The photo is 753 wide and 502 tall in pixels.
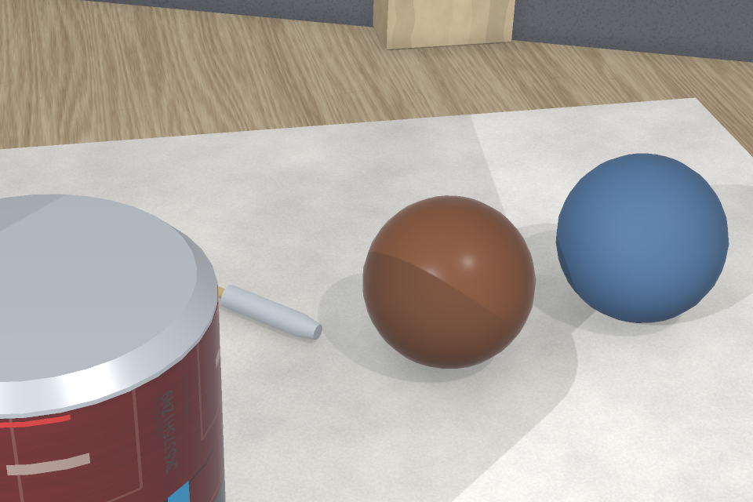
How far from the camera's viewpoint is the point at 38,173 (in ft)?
1.707

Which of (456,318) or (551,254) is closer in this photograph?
(456,318)

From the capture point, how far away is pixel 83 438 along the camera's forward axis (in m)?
0.242

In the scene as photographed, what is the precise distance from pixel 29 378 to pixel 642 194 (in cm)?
23.4

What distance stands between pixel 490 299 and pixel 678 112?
8.96 inches

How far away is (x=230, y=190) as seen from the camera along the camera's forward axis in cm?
51.4

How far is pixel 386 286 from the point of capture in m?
0.399

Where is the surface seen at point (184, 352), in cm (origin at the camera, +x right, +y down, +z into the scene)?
(-3.6, 1.9, 25.2)

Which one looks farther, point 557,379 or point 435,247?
point 557,379

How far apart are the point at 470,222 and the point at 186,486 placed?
156 millimetres

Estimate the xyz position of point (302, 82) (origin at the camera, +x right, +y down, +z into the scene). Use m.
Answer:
(-0.133, -0.303, 2.416)

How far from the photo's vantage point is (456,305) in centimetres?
39.2

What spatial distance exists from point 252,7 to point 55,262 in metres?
2.442

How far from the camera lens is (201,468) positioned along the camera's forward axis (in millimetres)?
272

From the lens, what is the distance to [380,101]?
236.2 cm

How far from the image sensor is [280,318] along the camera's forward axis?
43.4 cm

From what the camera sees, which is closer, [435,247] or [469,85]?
[435,247]
